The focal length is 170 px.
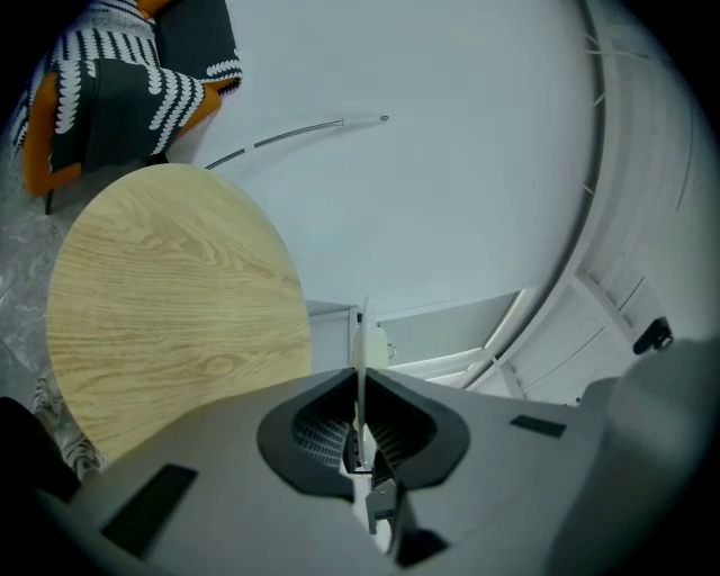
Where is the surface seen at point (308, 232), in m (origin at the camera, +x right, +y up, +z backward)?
(-0.247, 0.268, -0.781)

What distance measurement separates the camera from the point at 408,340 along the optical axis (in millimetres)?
1809

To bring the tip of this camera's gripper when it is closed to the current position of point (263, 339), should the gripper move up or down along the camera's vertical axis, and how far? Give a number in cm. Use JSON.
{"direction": "down", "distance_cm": 5.3}

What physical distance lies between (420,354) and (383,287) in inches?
60.97

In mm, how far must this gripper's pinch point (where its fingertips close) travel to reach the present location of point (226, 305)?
265

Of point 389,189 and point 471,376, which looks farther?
point 471,376

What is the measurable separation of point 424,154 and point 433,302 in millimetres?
934

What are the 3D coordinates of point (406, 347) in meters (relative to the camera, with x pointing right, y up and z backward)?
(0.561, -0.716, -1.929)

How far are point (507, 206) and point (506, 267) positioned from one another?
47.7cm

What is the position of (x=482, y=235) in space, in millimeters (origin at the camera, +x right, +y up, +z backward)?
(696, 296, -822)

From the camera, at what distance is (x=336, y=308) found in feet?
3.83

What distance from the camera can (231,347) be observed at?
226 millimetres

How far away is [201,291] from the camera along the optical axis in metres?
0.20

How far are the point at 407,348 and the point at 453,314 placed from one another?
71.3cm

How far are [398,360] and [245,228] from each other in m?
2.32

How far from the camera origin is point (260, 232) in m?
0.38

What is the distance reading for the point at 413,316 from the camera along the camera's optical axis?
59.24 inches

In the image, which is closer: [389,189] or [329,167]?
[329,167]

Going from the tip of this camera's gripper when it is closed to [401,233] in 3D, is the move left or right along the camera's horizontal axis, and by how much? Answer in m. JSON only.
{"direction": "right", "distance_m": 0.198}

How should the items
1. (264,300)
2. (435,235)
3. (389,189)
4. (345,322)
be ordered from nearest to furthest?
1. (264,300)
2. (389,189)
3. (435,235)
4. (345,322)

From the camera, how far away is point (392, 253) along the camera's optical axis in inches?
34.94

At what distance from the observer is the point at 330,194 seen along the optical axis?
66.8cm

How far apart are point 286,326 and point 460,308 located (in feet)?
5.17

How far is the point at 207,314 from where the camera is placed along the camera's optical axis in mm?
199

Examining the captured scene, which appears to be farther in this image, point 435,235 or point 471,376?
point 471,376

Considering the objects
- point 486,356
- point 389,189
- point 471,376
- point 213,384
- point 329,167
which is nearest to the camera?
point 213,384

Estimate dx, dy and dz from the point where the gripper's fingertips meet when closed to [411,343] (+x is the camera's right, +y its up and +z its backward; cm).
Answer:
(59.1, -60.4, -176.7)
